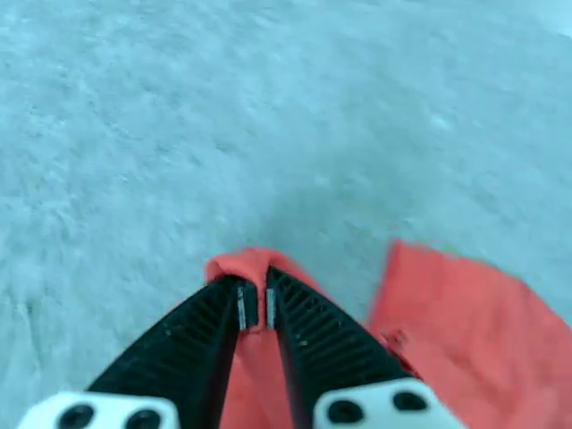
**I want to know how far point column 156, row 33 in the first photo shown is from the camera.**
~0.237 metres.

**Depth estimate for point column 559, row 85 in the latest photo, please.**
~0.299 metres.

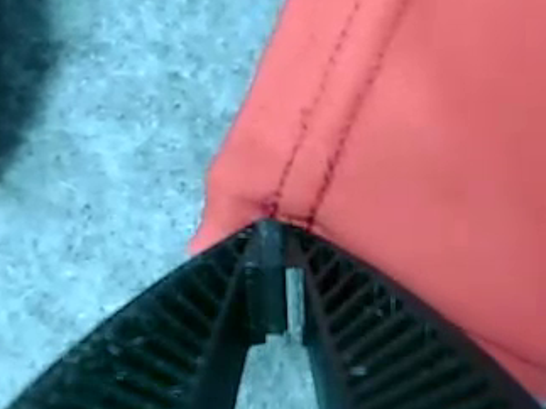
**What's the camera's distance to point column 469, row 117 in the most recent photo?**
~0.121 metres.

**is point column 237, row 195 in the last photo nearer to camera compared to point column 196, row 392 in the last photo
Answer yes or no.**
No.

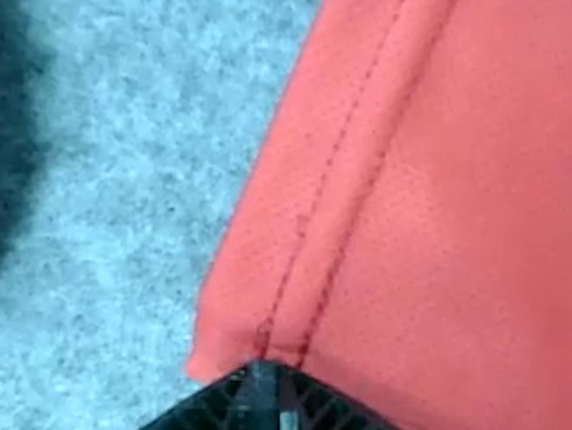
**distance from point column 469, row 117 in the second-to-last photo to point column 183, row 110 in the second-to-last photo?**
~0.046 metres.

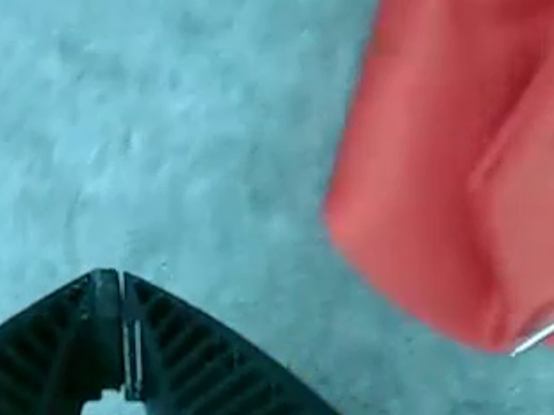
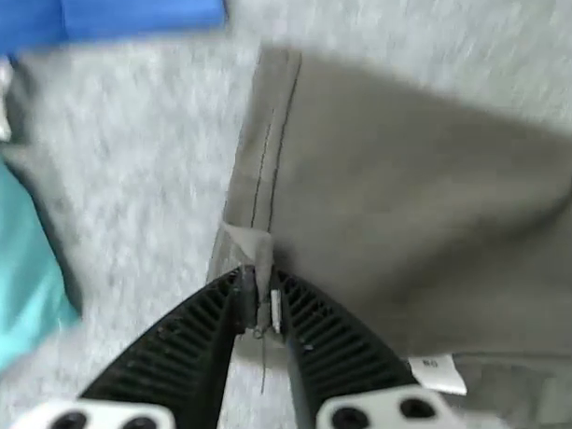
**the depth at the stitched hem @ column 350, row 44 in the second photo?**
~0.119 metres.

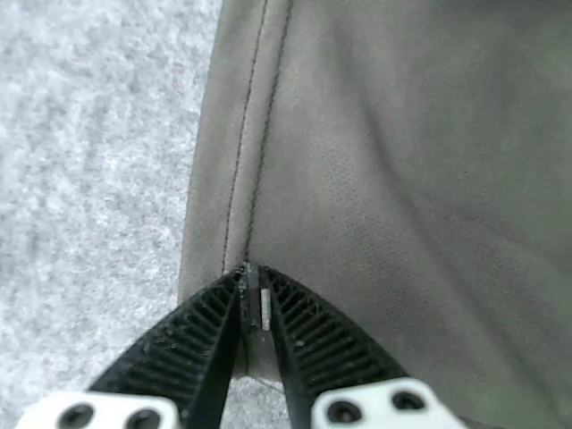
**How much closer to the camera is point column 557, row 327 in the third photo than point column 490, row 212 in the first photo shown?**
0.147 metres.

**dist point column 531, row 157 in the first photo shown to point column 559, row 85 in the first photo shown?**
~0.064 metres.

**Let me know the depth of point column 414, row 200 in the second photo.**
~0.125 metres.

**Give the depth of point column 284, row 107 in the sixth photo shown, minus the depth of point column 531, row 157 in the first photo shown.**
-0.168 metres.

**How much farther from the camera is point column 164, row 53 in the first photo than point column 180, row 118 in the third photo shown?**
0.114 metres.

